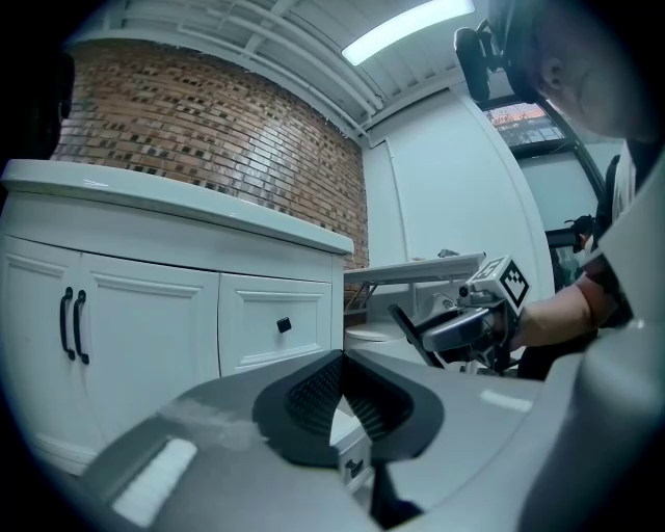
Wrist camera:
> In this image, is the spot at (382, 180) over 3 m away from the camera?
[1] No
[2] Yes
[1] No
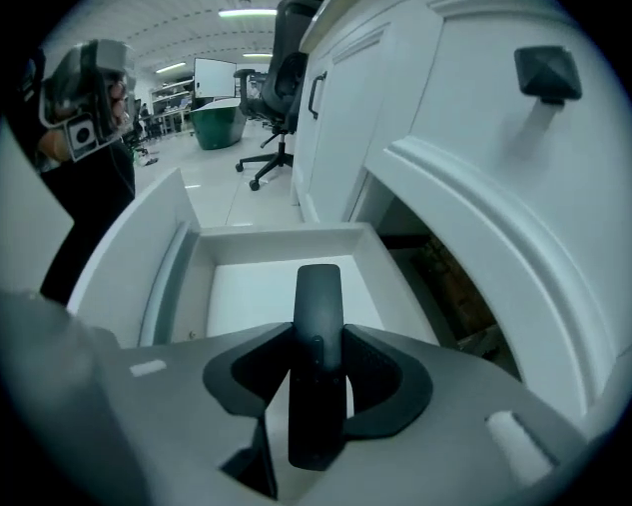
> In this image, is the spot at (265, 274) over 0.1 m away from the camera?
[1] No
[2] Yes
[2] Yes
